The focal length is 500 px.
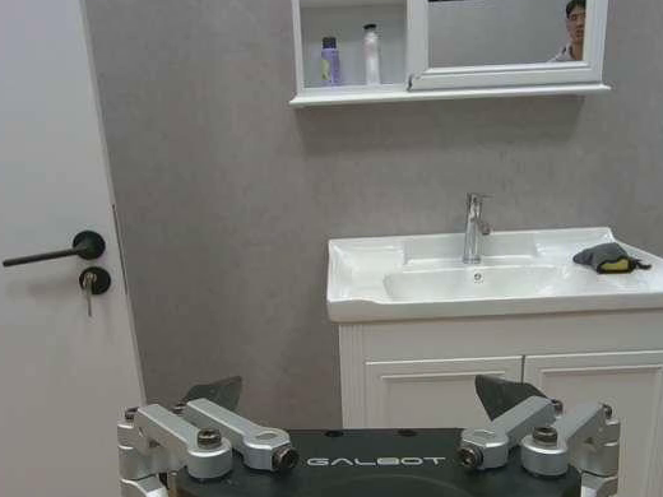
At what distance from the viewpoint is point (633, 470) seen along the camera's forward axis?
1.113 meters

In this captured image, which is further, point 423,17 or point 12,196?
point 423,17

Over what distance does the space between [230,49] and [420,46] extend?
1.623 feet

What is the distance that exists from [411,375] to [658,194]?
95.3cm

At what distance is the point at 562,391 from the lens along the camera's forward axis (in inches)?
41.53

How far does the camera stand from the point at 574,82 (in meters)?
1.258

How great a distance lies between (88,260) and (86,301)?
76 millimetres

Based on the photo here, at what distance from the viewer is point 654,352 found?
40.60 inches

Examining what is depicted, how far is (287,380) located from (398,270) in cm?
51.8

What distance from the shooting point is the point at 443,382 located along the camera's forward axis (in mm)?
1051

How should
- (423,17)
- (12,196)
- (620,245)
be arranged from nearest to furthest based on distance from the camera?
(12,196) < (423,17) < (620,245)

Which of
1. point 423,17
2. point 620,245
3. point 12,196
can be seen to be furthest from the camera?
point 620,245

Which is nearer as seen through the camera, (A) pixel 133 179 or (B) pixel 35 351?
(B) pixel 35 351

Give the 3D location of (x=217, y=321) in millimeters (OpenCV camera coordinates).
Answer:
(-345, 222, 1515)

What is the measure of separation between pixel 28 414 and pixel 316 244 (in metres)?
0.817

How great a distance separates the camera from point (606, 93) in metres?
1.364

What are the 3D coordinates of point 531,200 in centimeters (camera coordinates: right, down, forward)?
(56.7, -13.6, 143.0)

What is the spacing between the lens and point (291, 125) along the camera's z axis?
1384 millimetres

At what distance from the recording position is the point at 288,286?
1.488 meters

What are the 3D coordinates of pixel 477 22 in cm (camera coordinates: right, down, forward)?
(35.8, -55.4, 124.7)

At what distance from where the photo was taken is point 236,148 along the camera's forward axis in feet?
4.592

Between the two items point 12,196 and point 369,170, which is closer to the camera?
point 12,196

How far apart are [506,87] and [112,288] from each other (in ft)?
3.346
